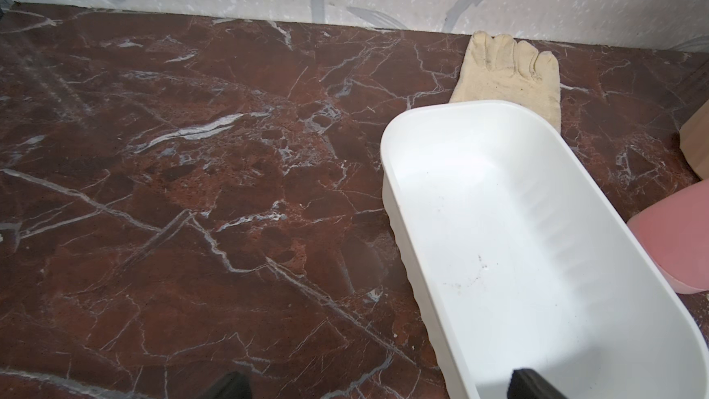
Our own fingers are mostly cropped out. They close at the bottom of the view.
Q: Vertical misalignment, gripper frame, to the cream glove: how much and which way?
A: According to the wrist camera, the cream glove sits relative to the claw's center line at 9.9 cm up.
Q: Check which is nearer my gripper tips — the pink spray bottle or the box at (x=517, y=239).
A: Considering the pink spray bottle and the box, the one nearest the gripper tips turns out to be the box.
Q: The cream glove, left or right of the fingertips, and how much?
A: In the left-right direction, the cream glove is displaced from the claw by 17.9 cm to the right.
